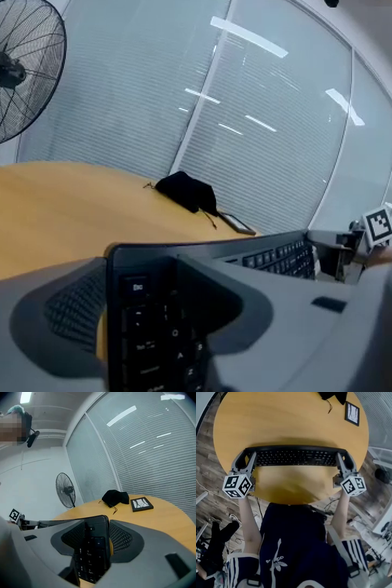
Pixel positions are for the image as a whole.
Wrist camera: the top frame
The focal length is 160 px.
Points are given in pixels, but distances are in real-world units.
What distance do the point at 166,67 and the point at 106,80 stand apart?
33.7cm

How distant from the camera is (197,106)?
80.5cm

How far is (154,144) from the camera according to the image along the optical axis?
0.82 m

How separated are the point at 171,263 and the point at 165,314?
0.03 metres

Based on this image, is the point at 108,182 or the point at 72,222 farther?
the point at 108,182

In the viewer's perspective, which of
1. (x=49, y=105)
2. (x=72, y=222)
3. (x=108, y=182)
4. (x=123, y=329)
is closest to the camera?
(x=123, y=329)

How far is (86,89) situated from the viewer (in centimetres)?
63.8

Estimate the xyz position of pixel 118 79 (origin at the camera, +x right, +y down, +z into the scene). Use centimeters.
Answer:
(-37.2, -62.7, 66.8)

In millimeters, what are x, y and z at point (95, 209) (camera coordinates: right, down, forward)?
(-205, 31, 294)

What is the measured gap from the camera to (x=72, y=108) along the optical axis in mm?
646

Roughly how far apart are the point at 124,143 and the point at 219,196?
2.024 ft

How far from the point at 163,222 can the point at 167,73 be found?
2.549 ft

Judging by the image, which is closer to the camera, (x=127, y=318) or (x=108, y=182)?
(x=127, y=318)

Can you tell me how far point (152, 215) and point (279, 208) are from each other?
944 mm

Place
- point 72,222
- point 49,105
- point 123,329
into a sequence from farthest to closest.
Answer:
1. point 49,105
2. point 72,222
3. point 123,329

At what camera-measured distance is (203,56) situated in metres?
0.73

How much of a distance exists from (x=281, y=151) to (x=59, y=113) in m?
1.33

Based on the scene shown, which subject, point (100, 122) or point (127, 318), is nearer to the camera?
point (127, 318)

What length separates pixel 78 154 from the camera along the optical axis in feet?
2.40

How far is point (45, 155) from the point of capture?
676 mm

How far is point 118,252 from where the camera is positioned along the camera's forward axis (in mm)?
81

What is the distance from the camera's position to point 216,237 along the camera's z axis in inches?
18.16

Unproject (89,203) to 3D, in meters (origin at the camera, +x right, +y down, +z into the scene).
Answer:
(-0.226, 0.020, 0.299)
